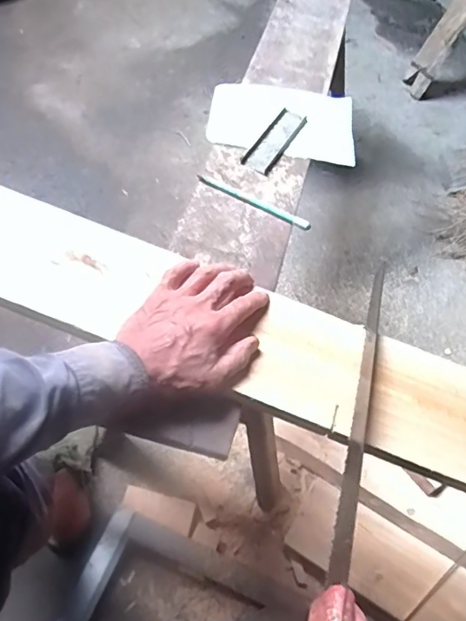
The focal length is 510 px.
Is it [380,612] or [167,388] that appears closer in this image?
[167,388]

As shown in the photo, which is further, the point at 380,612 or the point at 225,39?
the point at 225,39

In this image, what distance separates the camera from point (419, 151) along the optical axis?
4.979 feet

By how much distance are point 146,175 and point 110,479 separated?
32.84 inches

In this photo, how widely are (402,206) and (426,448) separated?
101.0cm

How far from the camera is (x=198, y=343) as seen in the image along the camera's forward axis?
449 mm

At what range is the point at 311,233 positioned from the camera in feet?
4.119

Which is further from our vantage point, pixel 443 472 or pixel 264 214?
pixel 264 214

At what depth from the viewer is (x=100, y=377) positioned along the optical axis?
392 mm

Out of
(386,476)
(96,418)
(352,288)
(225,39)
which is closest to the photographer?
(96,418)

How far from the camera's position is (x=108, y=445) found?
2.990ft

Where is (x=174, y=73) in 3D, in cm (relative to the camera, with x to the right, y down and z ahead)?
(-20.2, -81.9, 175.0)

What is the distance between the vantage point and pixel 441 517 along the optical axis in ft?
2.887

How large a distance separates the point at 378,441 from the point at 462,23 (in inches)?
60.82

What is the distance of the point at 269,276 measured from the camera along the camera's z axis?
586mm

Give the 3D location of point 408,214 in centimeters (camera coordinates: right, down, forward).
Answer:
(46.3, -25.3, 133.7)

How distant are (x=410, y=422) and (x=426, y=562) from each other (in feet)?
1.574

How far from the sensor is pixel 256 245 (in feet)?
1.979

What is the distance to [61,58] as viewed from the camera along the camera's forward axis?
159.9 cm

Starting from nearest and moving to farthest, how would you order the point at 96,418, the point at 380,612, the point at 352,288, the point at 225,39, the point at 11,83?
the point at 96,418, the point at 380,612, the point at 352,288, the point at 11,83, the point at 225,39

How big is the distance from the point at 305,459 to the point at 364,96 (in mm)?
1211

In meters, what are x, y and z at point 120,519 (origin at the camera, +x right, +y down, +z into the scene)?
(-0.181, 0.337, 0.815)

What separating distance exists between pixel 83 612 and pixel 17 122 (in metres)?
1.225
